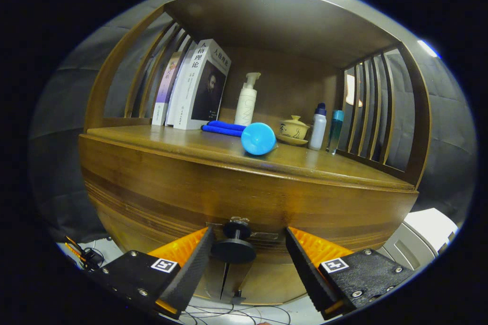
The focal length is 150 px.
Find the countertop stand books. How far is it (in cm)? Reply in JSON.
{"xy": [194, 87], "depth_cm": 27.0}
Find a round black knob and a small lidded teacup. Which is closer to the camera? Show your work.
Round black knob: at (233, 245), depth ≈ 10.4 cm
Small lidded teacup: at (293, 128), depth ≈ 34.0 cm
Depths: 10.4 < 34.0
Closer to the camera: round black knob
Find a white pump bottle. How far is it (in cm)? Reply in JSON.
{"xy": [246, 100], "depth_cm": 35.0}
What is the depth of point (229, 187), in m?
0.123
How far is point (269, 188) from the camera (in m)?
0.122
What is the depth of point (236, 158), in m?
0.123
